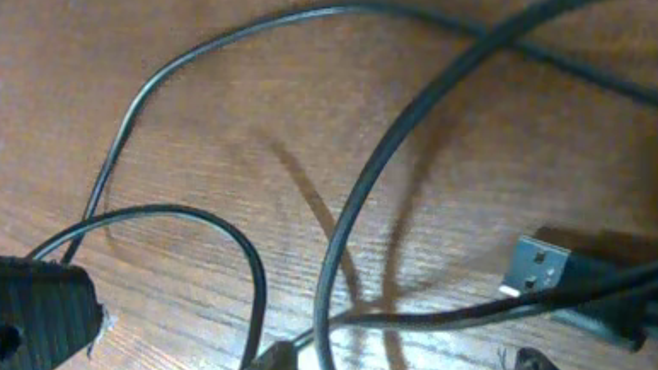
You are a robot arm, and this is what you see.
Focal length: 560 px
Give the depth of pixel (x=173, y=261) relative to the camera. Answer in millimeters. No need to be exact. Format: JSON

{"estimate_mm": 220}

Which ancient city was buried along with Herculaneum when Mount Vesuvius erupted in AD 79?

The Roman city of Pompeii was buried in that eruption.

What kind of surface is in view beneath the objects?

It is a brown surface with a wood-grain look.

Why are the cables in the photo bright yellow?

They aren't yellow; they're dark, close to black.

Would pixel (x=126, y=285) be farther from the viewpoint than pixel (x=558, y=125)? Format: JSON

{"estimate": true}

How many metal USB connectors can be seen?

Just one.

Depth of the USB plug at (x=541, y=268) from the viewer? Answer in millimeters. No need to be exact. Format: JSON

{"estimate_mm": 111}

